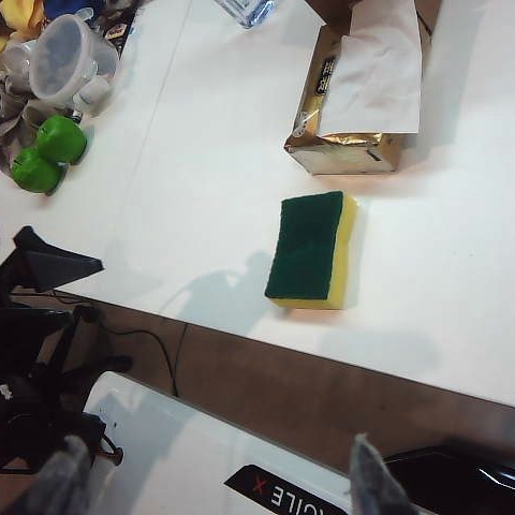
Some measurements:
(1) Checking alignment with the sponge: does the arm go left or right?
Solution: right
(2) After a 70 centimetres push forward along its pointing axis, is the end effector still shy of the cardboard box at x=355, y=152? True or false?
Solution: False
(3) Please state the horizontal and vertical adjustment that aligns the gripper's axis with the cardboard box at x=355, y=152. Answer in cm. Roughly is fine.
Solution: right: 8; down: 6
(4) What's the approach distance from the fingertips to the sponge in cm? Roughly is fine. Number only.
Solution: 30
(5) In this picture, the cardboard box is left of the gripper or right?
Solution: right
